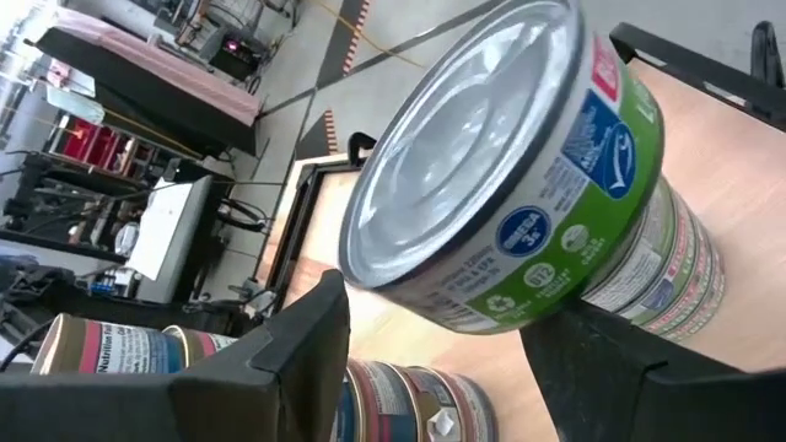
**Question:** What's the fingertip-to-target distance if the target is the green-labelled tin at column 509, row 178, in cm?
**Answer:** About 4.7 cm.

